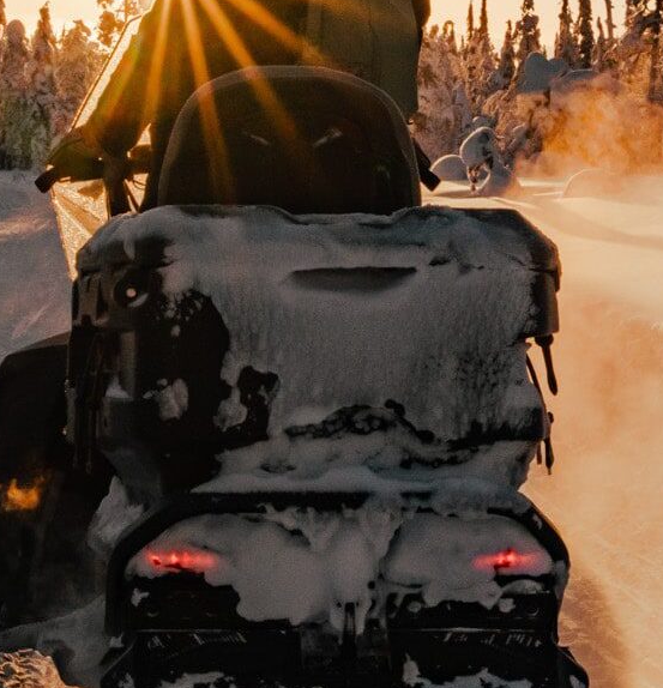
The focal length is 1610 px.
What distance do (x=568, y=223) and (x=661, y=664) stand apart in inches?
717

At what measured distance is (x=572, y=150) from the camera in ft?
155

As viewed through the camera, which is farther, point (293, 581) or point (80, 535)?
point (80, 535)

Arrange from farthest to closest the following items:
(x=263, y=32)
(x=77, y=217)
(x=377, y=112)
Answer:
(x=77, y=217) > (x=263, y=32) > (x=377, y=112)

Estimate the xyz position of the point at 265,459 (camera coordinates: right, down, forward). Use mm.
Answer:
(-122, 212, 2977)

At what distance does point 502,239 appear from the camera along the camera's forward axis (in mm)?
3032

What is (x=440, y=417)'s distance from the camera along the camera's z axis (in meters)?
3.02

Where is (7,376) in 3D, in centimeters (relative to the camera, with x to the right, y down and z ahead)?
(-81, 8, 398)

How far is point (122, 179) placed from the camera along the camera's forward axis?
423 cm

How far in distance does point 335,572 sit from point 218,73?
2.01m

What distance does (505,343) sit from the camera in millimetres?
3014

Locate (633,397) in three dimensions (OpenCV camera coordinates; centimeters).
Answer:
(163, 28, 890)

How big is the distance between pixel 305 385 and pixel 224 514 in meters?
0.29

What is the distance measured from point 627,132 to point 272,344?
40.6 meters

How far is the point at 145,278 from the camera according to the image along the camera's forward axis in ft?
9.66

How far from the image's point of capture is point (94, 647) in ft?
12.1

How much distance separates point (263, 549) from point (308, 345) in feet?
1.25

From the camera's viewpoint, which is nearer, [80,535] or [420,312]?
[420,312]

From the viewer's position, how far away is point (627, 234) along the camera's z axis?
20529mm

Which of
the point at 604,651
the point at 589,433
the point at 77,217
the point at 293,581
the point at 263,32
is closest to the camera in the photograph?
the point at 293,581

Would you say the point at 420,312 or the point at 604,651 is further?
the point at 604,651

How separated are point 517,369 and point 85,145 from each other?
1606mm

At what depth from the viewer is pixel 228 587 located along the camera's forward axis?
9.32 ft
